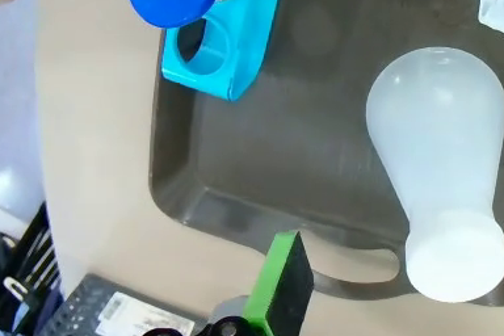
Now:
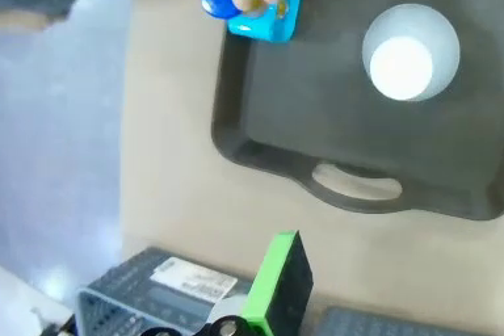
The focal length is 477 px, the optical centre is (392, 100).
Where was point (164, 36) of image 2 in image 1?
[80, 40]
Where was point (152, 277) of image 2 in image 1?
[98, 330]
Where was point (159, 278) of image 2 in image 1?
[106, 331]
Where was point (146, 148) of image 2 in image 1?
[72, 175]
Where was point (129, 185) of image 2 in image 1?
[58, 210]
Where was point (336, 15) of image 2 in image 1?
[330, 43]
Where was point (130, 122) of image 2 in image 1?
[49, 142]
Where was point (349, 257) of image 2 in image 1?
[327, 312]
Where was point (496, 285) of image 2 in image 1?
out of view
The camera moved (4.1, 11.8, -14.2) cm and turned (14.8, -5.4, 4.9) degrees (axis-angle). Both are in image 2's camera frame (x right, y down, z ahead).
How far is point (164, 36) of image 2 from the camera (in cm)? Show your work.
In image 1: (80, 40)
Lens distortion: too large to triangulate
Depth by eye ≈ 44.7 cm
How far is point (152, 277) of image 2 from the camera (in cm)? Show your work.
In image 1: (98, 330)
Lens distortion: too large to triangulate
Depth by eye ≈ 42.7 cm
